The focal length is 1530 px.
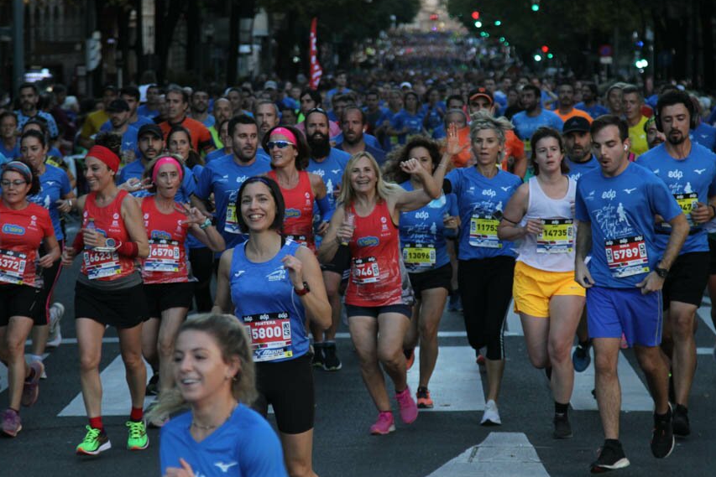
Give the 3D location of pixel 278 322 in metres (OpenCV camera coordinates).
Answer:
(-0.35, 0.37, 6.66)

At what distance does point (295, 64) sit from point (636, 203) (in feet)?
227

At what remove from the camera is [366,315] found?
29.3ft

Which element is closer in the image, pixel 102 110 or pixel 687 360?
pixel 687 360

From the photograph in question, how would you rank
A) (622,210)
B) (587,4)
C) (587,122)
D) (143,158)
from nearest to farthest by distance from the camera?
(622,210) → (587,122) → (143,158) → (587,4)

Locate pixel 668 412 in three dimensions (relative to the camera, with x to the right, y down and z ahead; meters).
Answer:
(1.70, 0.95, 8.34)

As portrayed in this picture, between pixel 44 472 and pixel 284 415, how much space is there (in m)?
2.39

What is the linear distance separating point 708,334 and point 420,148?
4.02m

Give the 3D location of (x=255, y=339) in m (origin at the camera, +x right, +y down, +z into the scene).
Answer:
(-0.44, 0.44, 6.62)

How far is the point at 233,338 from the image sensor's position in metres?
4.48

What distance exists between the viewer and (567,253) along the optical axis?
29.2 feet

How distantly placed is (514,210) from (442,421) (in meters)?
1.46

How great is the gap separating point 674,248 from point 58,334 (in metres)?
6.30

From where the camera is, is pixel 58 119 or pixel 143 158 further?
pixel 58 119

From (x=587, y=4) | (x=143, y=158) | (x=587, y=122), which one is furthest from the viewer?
(x=587, y=4)

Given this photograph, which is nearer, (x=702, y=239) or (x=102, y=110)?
(x=702, y=239)

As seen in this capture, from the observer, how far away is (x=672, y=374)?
9.11 meters

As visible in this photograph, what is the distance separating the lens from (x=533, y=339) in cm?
896

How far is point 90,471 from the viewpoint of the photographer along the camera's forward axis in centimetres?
831

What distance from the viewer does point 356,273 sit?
894 cm

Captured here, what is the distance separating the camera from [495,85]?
45414 millimetres

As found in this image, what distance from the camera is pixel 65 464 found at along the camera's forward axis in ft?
27.9

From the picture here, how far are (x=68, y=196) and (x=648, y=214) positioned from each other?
179 inches
